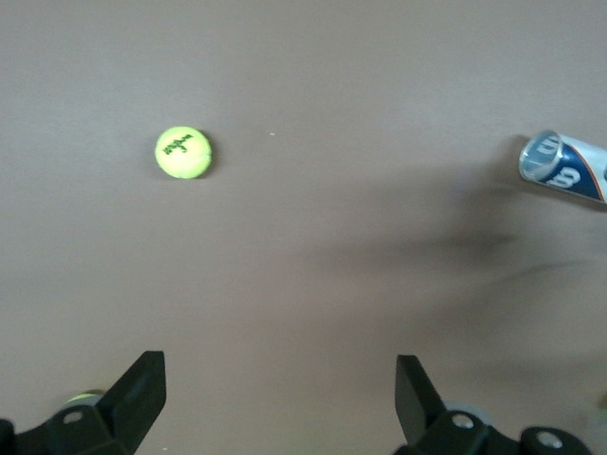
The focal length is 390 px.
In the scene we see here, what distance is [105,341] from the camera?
1.936 feet

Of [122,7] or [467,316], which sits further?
[467,316]

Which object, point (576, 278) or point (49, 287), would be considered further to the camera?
point (576, 278)

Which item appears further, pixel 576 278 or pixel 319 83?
pixel 576 278

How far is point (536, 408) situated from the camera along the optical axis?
27.29 inches

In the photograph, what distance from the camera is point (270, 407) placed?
2.097 ft

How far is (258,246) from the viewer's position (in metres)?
0.587

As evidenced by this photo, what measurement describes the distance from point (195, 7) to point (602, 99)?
2.037 feet

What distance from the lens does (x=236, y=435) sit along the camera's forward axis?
64.2cm

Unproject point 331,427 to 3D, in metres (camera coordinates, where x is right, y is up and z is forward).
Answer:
(0.047, -0.337, 0.657)

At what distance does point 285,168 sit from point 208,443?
46.5cm

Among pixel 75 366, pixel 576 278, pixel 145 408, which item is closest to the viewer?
pixel 145 408

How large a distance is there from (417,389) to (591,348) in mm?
749

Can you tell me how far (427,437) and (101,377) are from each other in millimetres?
629

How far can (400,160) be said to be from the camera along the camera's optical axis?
0.586 meters

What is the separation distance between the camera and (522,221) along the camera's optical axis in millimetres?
625

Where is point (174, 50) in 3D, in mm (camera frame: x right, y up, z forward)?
(-174, 239, 526)

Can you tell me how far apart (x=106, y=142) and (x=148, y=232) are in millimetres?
136

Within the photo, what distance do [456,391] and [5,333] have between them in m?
0.720

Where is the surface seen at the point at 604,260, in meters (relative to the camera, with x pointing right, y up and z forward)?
(0.509, -0.056, 0.654)

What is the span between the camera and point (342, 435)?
0.662m

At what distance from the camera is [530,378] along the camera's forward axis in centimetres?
68.0

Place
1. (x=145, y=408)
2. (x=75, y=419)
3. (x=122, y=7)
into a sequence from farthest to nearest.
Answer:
(x=122, y=7) > (x=145, y=408) > (x=75, y=419)
